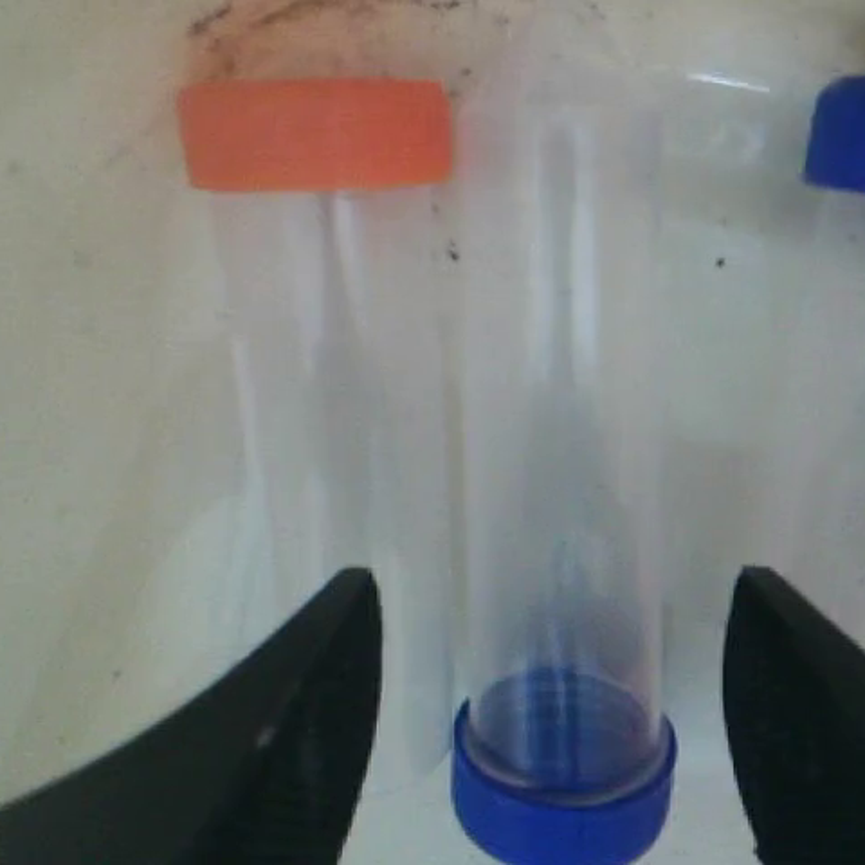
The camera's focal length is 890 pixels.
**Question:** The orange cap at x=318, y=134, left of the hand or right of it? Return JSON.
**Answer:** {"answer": "left"}

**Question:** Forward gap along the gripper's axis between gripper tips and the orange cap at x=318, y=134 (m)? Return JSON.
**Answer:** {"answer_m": 0.014}

